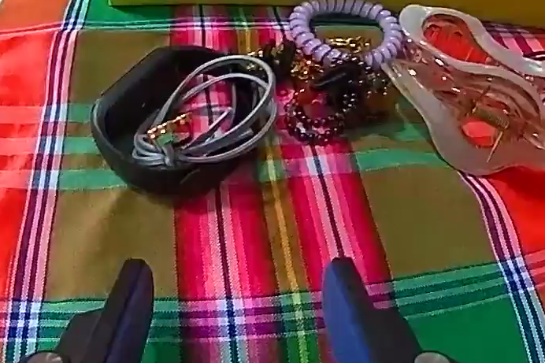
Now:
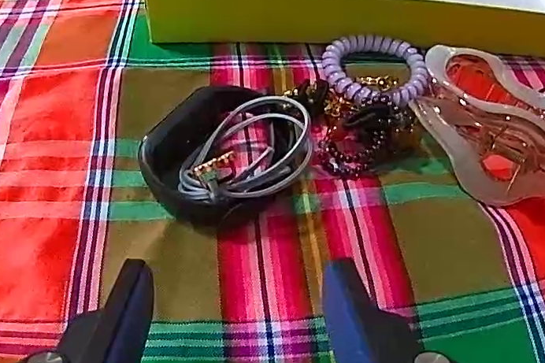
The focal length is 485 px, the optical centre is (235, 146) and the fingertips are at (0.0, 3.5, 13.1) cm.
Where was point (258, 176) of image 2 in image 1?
[217, 139]
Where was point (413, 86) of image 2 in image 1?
[387, 48]
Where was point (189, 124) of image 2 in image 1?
[145, 86]
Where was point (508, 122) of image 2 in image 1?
[490, 83]
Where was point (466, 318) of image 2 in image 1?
[446, 295]
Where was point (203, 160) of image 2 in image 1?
[159, 123]
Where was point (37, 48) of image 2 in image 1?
out of view
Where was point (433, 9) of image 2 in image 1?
out of view
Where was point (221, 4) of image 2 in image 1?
out of view
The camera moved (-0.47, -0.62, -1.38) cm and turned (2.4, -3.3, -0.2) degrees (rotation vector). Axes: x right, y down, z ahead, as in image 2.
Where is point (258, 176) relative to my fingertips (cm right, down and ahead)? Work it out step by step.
In image 1: (217, 139)
Lens distortion: small
Without the rotation = (217, 139) rotated by (-2.4, 3.3, 0.2) degrees = (245, 159)
Parallax in y = 159 − 176 = -17 px
Pixels from centre = 159 − 146 = 13 px
Depth = (focal length × move down − pixels from centre × move ahead) ÷ parallax = (485 × (-0.62) − 13 × (-1.38)) ÷ (-17) = (-300.7 − (-17.94)) ÷ (-17) = -282.76 ÷ (-17) = 16.6 cm
Right of the camera = (x − centre x) × depth ÷ focal length = (258 − 235) × 16.6 ÷ 485 = 0.8 cm
Down from the camera = (y − centre y) × depth ÷ focal length = (176 − 146) × 16.6 ÷ 485 = 1.0 cm
From the fingertips = (right, down, depth) − fingertips = (0.8, 1.0, 16.6) − (0.0, 3.5, 13.1) = (0.8, -2.5, 3.5) cm
Between the fingers? no
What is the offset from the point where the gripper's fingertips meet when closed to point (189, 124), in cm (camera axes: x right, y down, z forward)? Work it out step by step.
In image 1: (145, 86)
Lens distortion: too large to triangulate
Depth ≈ 19.3 cm
Right of the camera = (x − centre x) × depth ÷ focal length = (189 − 235) × 19.3 ÷ 485 = -1.8 cm
Down from the camera = (y − centre y) × depth ÷ focal length = (124 − 146) × 19.3 ÷ 485 = -0.9 cm
From the fingertips = (right, down, depth) − fingertips = (-1.8, -0.9, 19.3) − (0.0, 3.5, 13.1) = (-1.8, -4.4, 6.2) cm
Between the fingers? no
